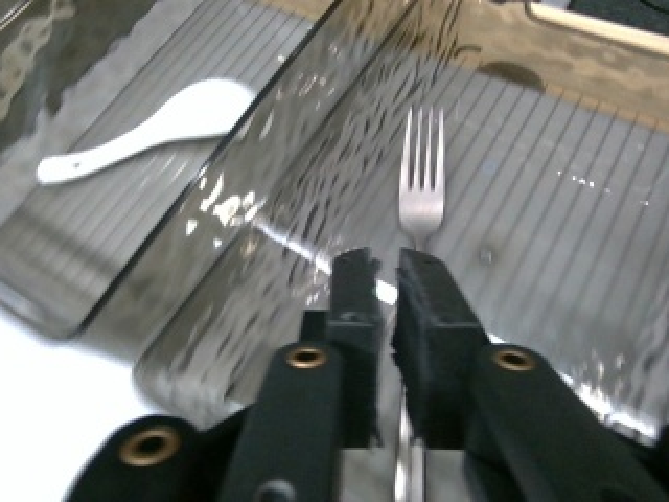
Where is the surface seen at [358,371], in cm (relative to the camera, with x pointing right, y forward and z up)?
(0.4, 7.4, -2.0)

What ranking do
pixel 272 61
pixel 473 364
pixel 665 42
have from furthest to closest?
pixel 272 61 → pixel 665 42 → pixel 473 364

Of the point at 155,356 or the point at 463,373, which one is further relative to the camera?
the point at 155,356

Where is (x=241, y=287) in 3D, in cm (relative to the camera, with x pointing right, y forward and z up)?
(-4.7, 23.0, -1.9)

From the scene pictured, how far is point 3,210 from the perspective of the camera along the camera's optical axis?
27.2 cm

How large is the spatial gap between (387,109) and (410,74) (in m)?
0.03

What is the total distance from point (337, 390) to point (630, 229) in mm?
215

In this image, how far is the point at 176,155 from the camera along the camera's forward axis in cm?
27.2

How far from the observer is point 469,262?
22.4 cm

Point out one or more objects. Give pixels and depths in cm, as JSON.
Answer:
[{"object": "white spoon", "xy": [153, 128], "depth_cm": 27.1}, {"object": "metal fork", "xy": [421, 166], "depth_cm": 24.7}]

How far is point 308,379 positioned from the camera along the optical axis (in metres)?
0.07

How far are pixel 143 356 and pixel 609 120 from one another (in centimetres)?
26.3

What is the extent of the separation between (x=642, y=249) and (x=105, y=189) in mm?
291

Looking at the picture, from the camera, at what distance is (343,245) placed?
0.768 ft

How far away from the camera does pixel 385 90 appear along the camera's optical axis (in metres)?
0.27

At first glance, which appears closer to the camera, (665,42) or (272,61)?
(665,42)

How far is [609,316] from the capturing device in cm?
20.5

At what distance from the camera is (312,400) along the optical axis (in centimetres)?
6.1
